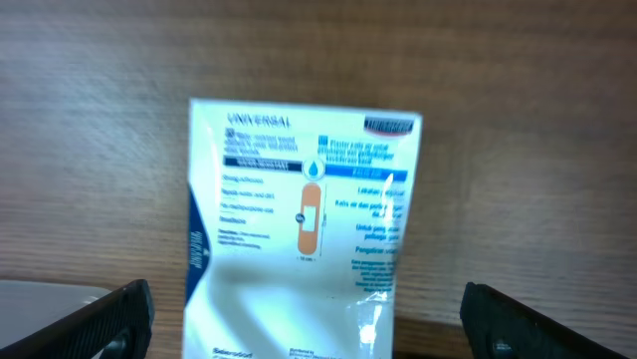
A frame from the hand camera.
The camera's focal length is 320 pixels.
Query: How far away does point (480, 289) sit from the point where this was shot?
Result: Looks like 8.7 centimetres.
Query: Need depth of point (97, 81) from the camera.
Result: It's about 15.2 centimetres away.
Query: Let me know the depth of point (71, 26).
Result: Roughly 15.1 centimetres from the viewpoint.
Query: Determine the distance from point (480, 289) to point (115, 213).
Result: Close to 15.8 centimetres.
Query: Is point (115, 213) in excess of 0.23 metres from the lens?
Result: no
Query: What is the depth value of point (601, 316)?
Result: Around 14.6 centimetres.
